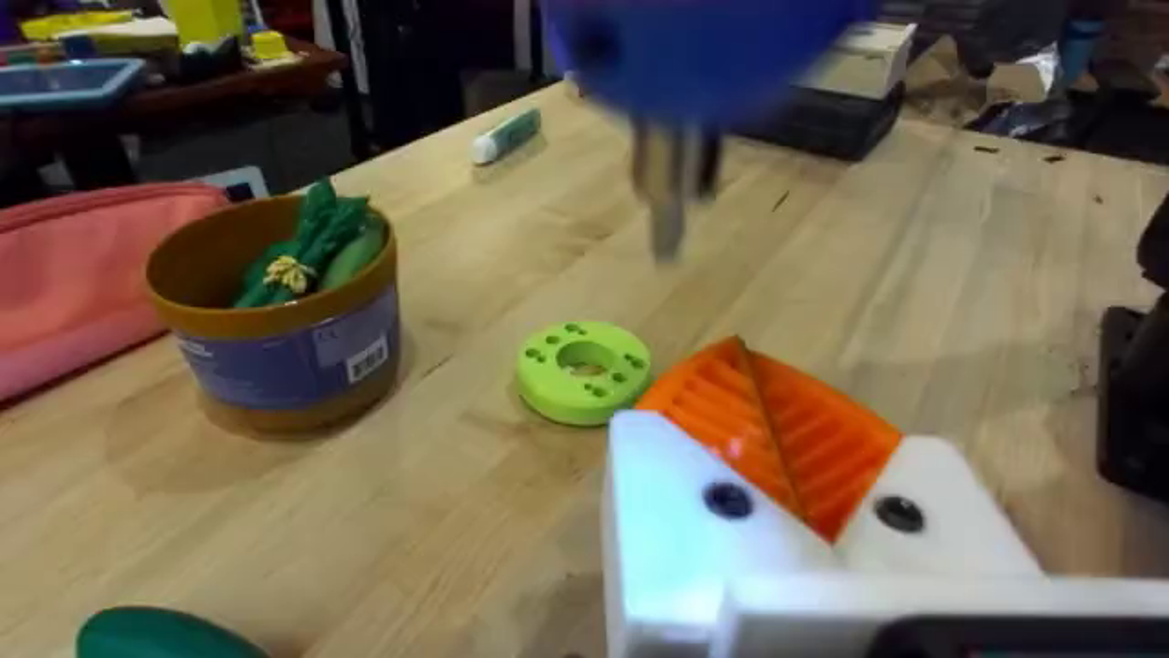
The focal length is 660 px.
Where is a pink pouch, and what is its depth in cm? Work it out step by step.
Location: (79, 238)
Endpoints: (98, 192), (120, 348)
Size in pixels = √((120 − 98)² + (348 − 192)²) = 158 px
True size ≈ 10.9 cm
Depth = focal length × true size / size in pixels = 660 × 10.9 / 158 = 45.5 cm
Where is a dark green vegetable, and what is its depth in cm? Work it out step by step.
Location: (136, 631)
Endpoints: (79, 632), (234, 632)
Size in pixels = 234 − 79 = 155 px
True size ≈ 6.3 cm
Depth = focal length × true size / size in pixels = 660 × 6.3 / 155 = 26.8 cm
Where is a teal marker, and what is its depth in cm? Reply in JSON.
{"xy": [505, 137], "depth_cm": 75.6}
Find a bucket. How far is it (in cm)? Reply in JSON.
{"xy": [294, 362], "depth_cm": 35.9}
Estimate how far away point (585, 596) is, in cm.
31.7
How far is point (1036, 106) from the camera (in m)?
1.056
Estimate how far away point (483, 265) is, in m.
0.565
